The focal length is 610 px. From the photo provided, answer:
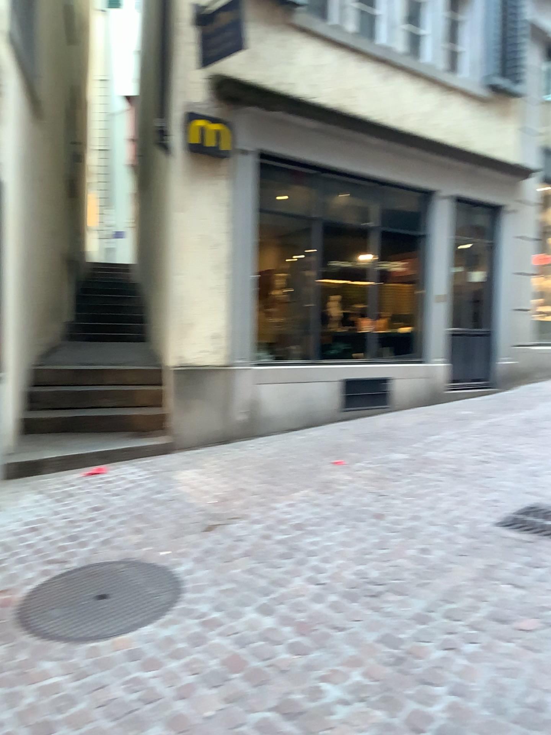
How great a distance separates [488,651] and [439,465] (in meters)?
2.42

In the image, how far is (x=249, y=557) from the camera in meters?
3.11

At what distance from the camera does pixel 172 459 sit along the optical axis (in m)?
4.91

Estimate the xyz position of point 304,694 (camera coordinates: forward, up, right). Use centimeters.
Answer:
(205, -112, 10)

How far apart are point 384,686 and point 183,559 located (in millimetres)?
1345

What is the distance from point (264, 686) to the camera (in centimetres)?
210

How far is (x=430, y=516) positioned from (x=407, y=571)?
742 mm

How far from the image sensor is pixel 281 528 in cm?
347

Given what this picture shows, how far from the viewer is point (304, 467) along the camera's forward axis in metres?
4.61

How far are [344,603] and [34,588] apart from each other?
143 cm

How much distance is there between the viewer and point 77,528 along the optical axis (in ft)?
11.6

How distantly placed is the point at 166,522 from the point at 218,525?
32cm

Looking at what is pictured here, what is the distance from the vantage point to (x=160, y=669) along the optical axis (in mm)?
2221

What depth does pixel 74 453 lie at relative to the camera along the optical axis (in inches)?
192

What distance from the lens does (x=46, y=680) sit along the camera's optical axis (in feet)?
7.13

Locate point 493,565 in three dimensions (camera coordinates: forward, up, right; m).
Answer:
(2.92, -0.99, 1.05)

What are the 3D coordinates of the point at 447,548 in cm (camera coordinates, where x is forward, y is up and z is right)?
(313, -97, 89)
